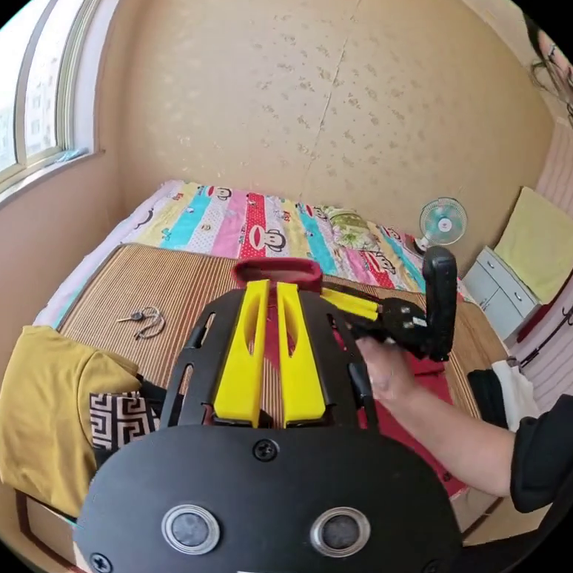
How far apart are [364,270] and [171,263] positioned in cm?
86.2

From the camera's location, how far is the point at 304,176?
125.8cm

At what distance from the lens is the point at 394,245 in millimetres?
1332

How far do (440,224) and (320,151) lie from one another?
96.6 centimetres

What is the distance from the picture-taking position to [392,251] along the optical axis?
125.0cm

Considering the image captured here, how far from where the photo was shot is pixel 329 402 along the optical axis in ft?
0.212

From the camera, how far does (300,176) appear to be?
125.9cm

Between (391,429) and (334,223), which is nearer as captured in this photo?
(391,429)

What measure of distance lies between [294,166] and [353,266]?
0.754 m

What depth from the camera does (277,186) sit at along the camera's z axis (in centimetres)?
129.1

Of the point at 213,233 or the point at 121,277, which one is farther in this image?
the point at 213,233

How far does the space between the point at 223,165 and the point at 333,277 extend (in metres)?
0.989

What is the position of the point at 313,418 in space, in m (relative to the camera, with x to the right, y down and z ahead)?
(0.009, 0.044, 0.061)

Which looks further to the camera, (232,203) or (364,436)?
(232,203)

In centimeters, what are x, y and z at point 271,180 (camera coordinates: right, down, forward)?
(-9.4, -69.2, 125.8)

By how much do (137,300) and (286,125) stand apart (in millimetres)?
1212

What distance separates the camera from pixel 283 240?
966 mm

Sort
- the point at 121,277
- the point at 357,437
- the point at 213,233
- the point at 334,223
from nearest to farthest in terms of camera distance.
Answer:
1. the point at 357,437
2. the point at 121,277
3. the point at 213,233
4. the point at 334,223

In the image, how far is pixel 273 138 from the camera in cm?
108.3

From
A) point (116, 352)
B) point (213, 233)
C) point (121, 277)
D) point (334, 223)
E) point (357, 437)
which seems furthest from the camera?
point (334, 223)

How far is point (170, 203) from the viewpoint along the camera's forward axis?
960 millimetres

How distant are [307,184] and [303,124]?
401mm

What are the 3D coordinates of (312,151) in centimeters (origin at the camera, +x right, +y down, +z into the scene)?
(17.3, -84.7, 115.0)
